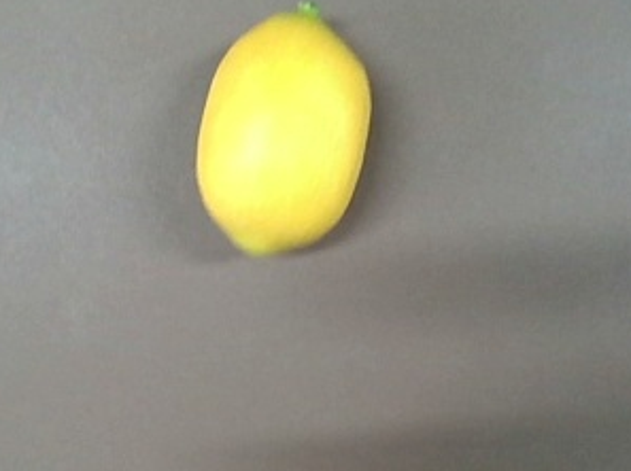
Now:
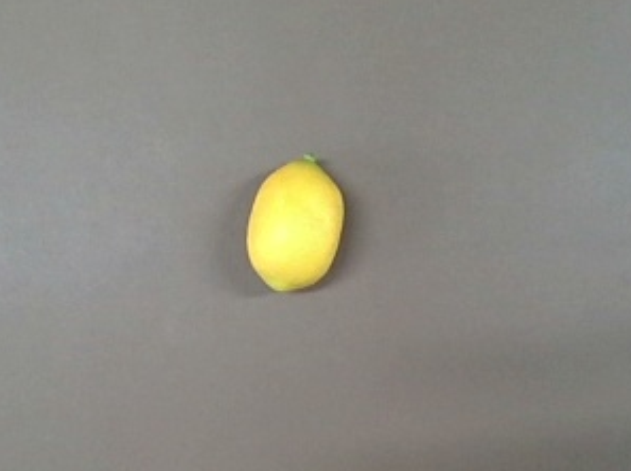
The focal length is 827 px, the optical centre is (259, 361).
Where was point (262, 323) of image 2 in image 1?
[231, 306]
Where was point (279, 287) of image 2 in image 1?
[256, 247]
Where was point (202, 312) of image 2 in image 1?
[130, 289]
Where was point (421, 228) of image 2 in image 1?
[505, 139]
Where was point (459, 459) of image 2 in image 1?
out of view
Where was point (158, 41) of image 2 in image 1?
out of view
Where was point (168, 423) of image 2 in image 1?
[80, 470]
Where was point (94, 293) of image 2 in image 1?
out of view
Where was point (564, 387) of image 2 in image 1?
out of view
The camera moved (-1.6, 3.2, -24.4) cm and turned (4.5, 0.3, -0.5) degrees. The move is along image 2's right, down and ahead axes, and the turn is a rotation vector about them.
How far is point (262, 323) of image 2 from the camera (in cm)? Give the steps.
Match in image 1: (231, 306)
Lens distortion: small
With the camera's turn undone = (231, 306) rotated by (-4.5, -0.3, 0.5) degrees = (227, 371)
Shift in y = 371 - 323 = 48 px
Pixels from centre = 371 - 361 = 10 px
Depth = (focal length × move down - pixels from centre × move ahead) / shift = (827 × 3.2 - 10 × (-24.4)) / 48 = (2646.4 - (-244)) / 48 = 2890.4 / 48 = 60.2 cm
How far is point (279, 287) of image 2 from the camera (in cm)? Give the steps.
Match in image 1: (256, 247)
Lens distortion: small
With the camera's turn undone = (256, 247) rotated by (-4.5, -0.3, 0.5) degrees = (252, 313)
Shift in x = 252 - 279 = -27 px
Pixels from centre = 252 - 259 = -7 px
Depth = (focal length × move right - pixels from centre × move ahead) / shift = (827 × (-1.6) - (-7) × (-24.4)) / (-27) = (-1323.2 - 170.8) / (-27) = -1494 / (-27) = 55.3 cm
